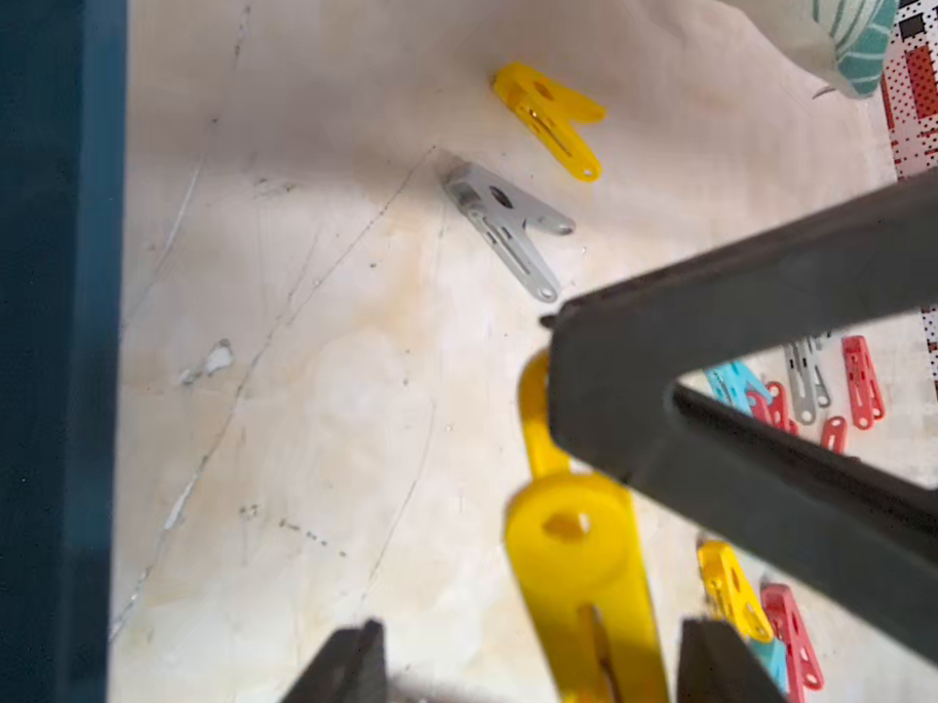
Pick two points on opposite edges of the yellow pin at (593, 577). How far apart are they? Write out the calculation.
Actual span ≈ 1.5 cm
Edges: (520, 592), (644, 568)
Apparent span = √((644 - 520)² + (592 - 568)²) = 126 px
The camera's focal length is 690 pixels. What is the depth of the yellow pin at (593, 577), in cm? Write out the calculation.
Depth = focal length · actual span / apparent span = 690 · 1.5 / 126 = 8.2 cm
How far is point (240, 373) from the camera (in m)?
0.169
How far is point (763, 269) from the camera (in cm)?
7.4
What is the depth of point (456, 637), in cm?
20.0
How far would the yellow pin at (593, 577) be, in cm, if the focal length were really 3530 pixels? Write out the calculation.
Depth = focal length · actual span / apparent span = 3530 · 1.5 / 126 = 42.0 cm
